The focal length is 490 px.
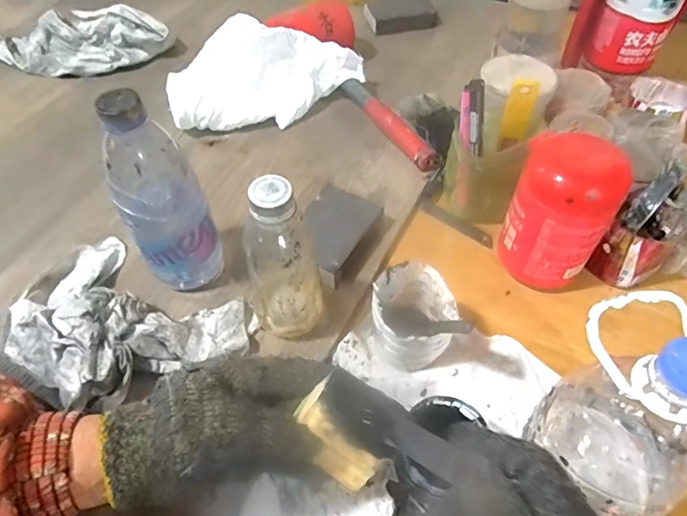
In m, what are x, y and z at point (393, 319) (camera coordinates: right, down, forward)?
(0.049, 0.059, 0.470)

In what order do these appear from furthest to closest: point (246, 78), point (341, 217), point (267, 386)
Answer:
point (246, 78) > point (341, 217) > point (267, 386)

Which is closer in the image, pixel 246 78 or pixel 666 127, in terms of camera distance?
pixel 666 127

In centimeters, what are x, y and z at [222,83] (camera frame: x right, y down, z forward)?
(-14.8, -21.3, 59.8)

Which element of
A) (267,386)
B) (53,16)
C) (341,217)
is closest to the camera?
(267,386)

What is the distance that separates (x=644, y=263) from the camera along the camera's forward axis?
0.453 meters

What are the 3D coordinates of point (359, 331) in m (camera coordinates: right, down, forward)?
(0.015, 0.068, 0.452)

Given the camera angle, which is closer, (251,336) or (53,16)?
(251,336)

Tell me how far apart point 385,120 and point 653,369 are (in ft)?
1.341

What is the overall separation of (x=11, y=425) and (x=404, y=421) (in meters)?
0.205

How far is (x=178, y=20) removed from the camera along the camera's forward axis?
2.547 feet

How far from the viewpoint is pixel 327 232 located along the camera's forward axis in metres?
0.486

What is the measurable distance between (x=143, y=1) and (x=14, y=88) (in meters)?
0.306

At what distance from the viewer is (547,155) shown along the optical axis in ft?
1.332

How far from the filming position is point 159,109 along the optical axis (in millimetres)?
644

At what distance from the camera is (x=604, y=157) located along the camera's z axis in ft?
1.283

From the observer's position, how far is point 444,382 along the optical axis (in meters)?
0.416

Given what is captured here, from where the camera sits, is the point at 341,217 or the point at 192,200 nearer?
the point at 192,200

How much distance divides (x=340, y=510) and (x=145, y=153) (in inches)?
11.92

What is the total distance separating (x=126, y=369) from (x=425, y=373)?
24.6 cm

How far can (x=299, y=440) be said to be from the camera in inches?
11.03

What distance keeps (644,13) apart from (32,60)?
0.808 meters

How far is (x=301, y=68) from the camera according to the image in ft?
2.023
